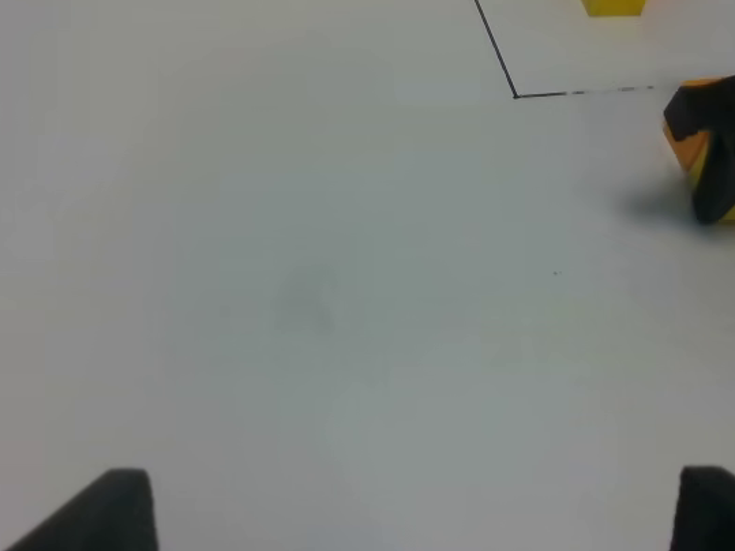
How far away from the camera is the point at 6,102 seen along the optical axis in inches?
19.96

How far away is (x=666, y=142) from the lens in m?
0.520

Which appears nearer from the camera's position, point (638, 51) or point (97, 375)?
point (97, 375)

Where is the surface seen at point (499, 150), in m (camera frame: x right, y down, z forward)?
(0.081, -0.077, 0.507)

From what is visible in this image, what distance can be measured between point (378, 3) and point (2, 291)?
32.5cm

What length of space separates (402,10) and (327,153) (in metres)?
0.156

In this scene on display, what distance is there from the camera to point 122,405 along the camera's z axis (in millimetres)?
384

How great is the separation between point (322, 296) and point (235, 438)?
9.0 centimetres

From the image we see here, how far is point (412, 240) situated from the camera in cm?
45.7

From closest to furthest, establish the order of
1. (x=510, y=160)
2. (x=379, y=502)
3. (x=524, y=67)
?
1. (x=379, y=502)
2. (x=510, y=160)
3. (x=524, y=67)

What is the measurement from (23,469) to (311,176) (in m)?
0.218

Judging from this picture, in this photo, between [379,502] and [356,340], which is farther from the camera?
[356,340]

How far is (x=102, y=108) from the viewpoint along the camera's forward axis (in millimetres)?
509

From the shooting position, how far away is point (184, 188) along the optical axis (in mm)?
472

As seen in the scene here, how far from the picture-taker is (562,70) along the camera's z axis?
56.0cm

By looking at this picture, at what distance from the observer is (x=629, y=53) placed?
22.67 inches

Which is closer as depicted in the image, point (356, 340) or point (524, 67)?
point (356, 340)

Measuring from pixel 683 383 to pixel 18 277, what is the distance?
1.107ft

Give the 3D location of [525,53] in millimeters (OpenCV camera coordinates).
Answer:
(109, -152, 569)

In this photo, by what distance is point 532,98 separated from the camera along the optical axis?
21.25 inches

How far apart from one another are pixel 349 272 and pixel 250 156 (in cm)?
10.4

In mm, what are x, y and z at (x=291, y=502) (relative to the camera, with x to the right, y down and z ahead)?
(-33, 98, 359)

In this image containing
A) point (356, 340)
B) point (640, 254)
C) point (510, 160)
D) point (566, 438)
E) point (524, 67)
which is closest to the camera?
point (566, 438)
